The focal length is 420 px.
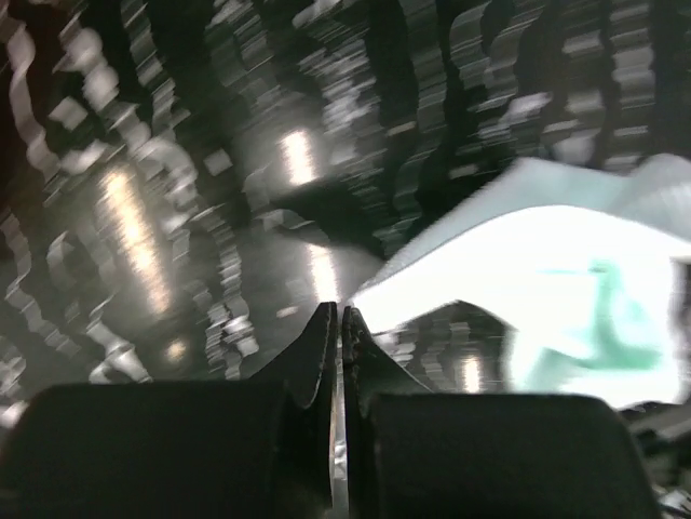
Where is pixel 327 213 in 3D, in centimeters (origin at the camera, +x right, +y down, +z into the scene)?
(-1.1, -2.8, 23.9)

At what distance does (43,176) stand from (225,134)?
0.087m

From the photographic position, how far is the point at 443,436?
0.031 m

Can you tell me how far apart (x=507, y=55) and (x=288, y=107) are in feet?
0.418

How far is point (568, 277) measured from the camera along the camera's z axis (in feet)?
0.942

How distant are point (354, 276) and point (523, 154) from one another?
128 mm

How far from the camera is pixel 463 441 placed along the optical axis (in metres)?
0.031

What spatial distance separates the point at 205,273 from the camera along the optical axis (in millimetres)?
232

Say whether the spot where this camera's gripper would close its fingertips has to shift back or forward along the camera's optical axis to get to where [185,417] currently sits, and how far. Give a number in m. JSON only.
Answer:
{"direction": "back", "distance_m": 0.117}

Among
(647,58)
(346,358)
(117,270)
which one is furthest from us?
(647,58)

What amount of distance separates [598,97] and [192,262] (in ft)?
0.861

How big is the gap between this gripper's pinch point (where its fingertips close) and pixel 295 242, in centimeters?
10.0

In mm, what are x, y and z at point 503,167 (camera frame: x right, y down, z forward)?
(96, -59, 258)

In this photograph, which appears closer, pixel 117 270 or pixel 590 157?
pixel 117 270

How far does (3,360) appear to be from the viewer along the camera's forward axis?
220 millimetres

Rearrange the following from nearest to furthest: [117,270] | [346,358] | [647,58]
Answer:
1. [346,358]
2. [117,270]
3. [647,58]

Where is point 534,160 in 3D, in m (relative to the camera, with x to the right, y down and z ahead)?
(0.116, -0.063, 0.258)

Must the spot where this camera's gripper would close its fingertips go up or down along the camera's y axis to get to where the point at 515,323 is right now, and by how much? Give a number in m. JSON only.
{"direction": "down", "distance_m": 0.024}

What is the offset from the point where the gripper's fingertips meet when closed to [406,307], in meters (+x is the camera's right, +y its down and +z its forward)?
(0.024, -0.003, 0.008)

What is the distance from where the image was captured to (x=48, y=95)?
186 millimetres

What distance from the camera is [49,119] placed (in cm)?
19.0

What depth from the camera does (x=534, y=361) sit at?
309 millimetres

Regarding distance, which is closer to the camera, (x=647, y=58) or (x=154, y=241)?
(x=154, y=241)

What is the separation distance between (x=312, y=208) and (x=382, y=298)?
0.321ft

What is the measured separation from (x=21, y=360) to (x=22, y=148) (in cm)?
11.2

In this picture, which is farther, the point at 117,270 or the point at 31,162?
the point at 117,270

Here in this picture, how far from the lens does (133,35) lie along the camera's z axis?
0.614 ft
